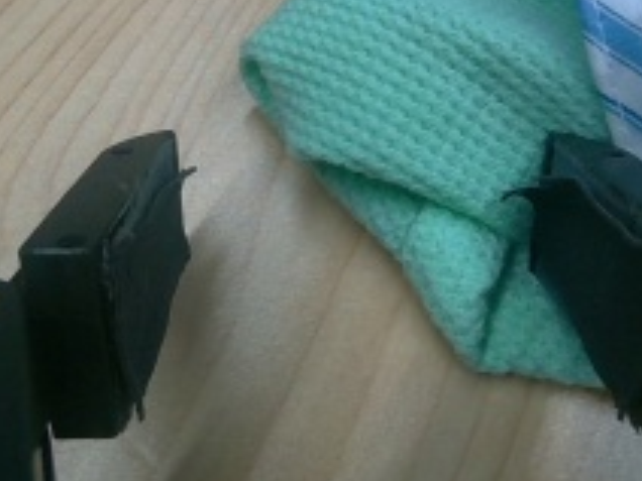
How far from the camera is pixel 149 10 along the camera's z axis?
12.9 centimetres

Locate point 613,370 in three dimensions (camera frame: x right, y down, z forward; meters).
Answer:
(0.034, 0.015, 0.077)

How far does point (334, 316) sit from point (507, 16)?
52mm

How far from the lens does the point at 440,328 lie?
0.098m

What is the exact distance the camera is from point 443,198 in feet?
0.295

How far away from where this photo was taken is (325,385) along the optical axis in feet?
0.329

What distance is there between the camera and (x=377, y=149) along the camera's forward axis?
0.090 m

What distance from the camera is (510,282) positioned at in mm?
91

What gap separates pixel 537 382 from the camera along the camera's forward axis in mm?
96

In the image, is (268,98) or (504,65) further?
(268,98)

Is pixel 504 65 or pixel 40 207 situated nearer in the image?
pixel 504 65

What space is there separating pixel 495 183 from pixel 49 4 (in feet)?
0.315

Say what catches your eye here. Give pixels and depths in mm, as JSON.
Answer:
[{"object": "green waffle cloth", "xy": [416, 134], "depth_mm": 90}]

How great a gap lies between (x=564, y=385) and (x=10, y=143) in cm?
10.0

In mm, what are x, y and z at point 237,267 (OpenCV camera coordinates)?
(-14, 4, 108)

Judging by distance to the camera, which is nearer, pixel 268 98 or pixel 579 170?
pixel 579 170

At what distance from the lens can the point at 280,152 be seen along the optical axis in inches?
4.58

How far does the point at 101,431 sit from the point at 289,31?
2.29 inches
